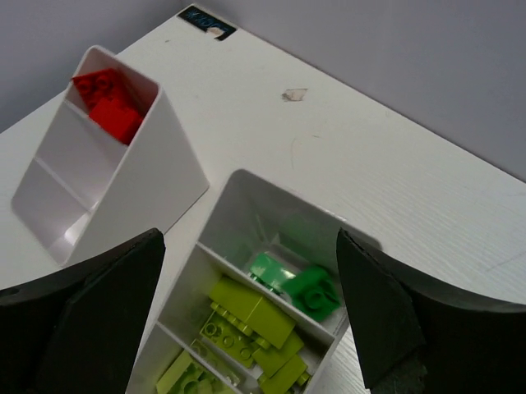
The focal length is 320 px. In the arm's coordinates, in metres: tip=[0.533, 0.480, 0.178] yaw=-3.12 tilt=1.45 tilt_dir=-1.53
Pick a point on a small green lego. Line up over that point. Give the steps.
Small green lego: pixel (311, 290)
Where the gripper would land: (278, 312)
Error right in the picture ≈ 0.028 m
Error up in the picture ≈ 0.004 m
Picture right, in the arm's axes = (cos(yaw), sin(yaw)) = (cos(-3.12), sin(-3.12)) = (-1.000, -0.022)
Picture up, in the arm's axes = (-sin(yaw), cos(yaw)) = (0.022, -1.000)
Move = error right · picture right + error up · picture up = 0.028 · (-1.000, -0.022) + 0.004 · (0.022, -1.000) = (-0.028, -0.005) m
New position = tip + move = (0.533, 0.480) + (-0.028, -0.005) = (0.505, 0.475) m
Distance to move = √((-0.028)² + (-0.005)²) = 0.028 m
Lined up to begin with (within 0.02 m)? 0.028 ≥ 0.02, so no
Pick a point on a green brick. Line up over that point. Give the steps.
Green brick: pixel (223, 334)
Where the gripper would land: (278, 312)
Error right in the picture ≈ -0.039 m
Error up in the picture ≈ -0.023 m
Picture right, in the arm's axes = (cos(yaw), sin(yaw)) = (cos(-3.12), sin(-3.12)) = (-1.000, -0.022)
Picture up, in the arm's axes = (-sin(yaw), cos(yaw)) = (0.022, -1.000)
Move = error right · picture right + error up · picture up = -0.039 · (-1.000, -0.022) + (-0.023) · (0.022, -1.000) = (0.038, 0.024) m
New position = tip + move = (0.533, 0.480) + (0.038, 0.024) = (0.571, 0.504) m
Distance to move = √(0.038² + 0.024²) = 0.045 m
Lined up to begin with (within 0.02 m)? 0.045 ≥ 0.02, so no
